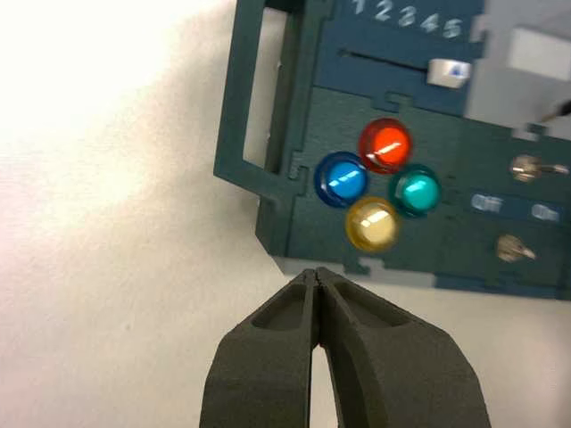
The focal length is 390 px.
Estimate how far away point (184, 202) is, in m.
0.30
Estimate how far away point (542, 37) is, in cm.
24.9
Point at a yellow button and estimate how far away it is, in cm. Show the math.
Position in the image: (372, 224)
Edges: (372, 196), (372, 251)
Span in the image = 251 - 196 = 55 px
True span: about 3.5 cm
Depth = focal length * true span / span in the image = 390 * 3.5 / 55 = 24.8 cm
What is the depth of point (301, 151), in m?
0.23
